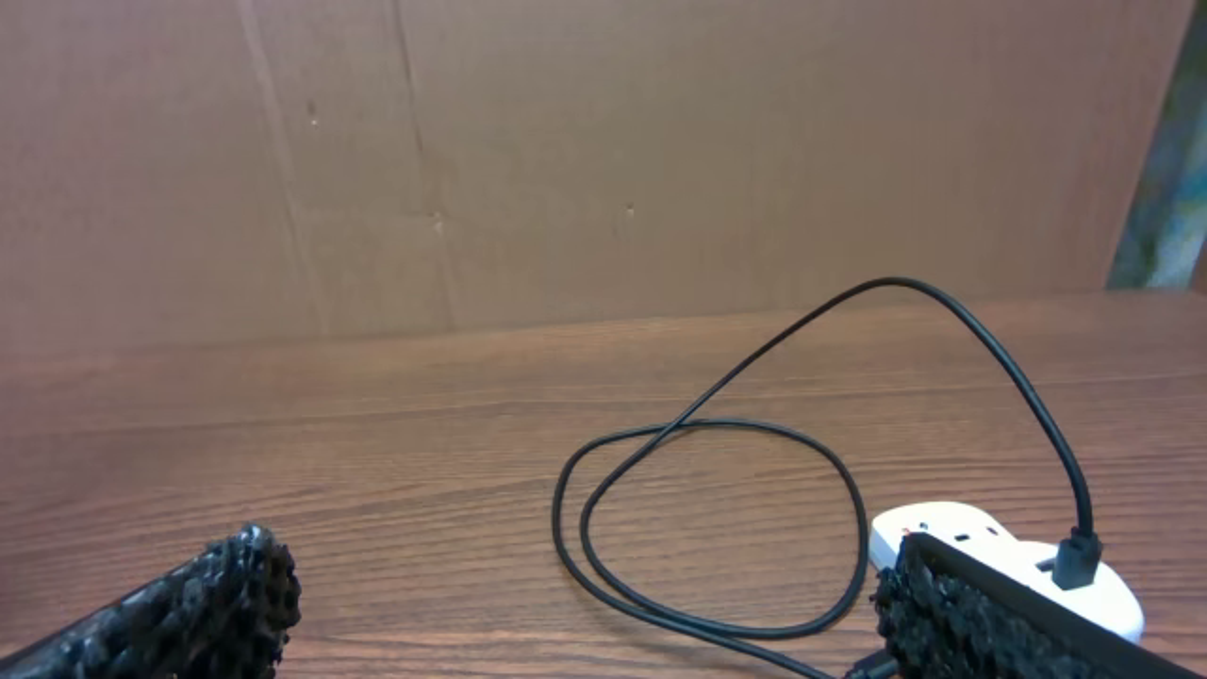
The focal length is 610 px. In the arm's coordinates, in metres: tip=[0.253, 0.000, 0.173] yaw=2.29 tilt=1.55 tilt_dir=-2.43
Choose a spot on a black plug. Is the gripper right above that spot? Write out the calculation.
Black plug: pixel (1079, 555)
Going straight down, the gripper lands: below the picture
Offset right in the picture ~ 0.175 m
Offset up in the picture ~ 0.102 m
Picture right, in the arm's axes = (cos(yaw), sin(yaw)) = (cos(2.29), sin(2.29)) = (-0.659, 0.752)
Picture up, in the arm's axes = (-sin(yaw), cos(yaw)) = (-0.752, -0.659)
Move = offset right * picture right + offset up * picture up = 0.175 * (-0.659, 0.752) + 0.102 * (-0.752, -0.659) = (-0.192, 0.064) m
Target = tip + move = (0.253, 0.000) + (-0.192, 0.064) = (0.061, 0.064) m
Length of the move = sqrt((-0.192)**2 + 0.064**2) = 0.202 m
Lined up (within 0.02 m)? 0.202 >= 0.02, so no
